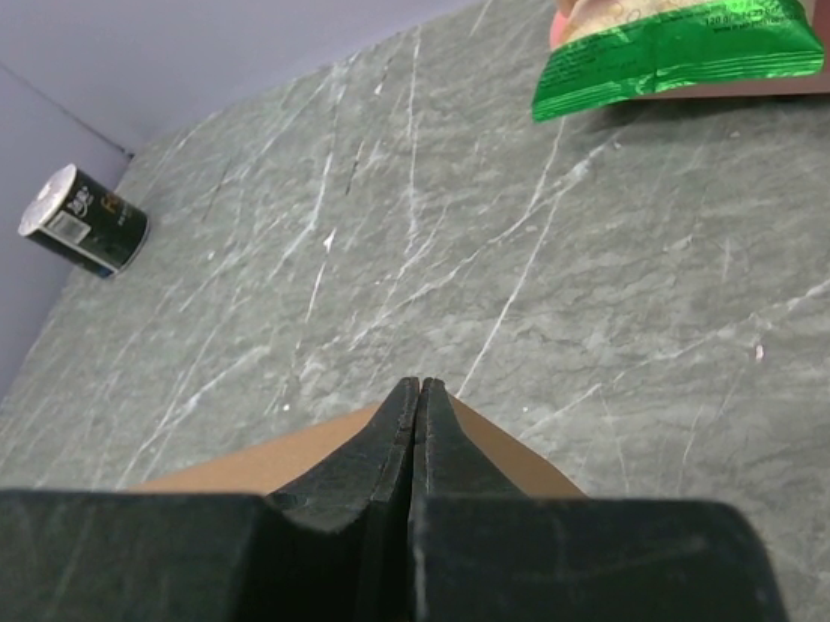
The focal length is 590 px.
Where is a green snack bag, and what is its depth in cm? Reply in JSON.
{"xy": [651, 27], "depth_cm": 33.2}
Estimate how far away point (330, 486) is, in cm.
8.1
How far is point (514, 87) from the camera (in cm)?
50.6
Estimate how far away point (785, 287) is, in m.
0.309
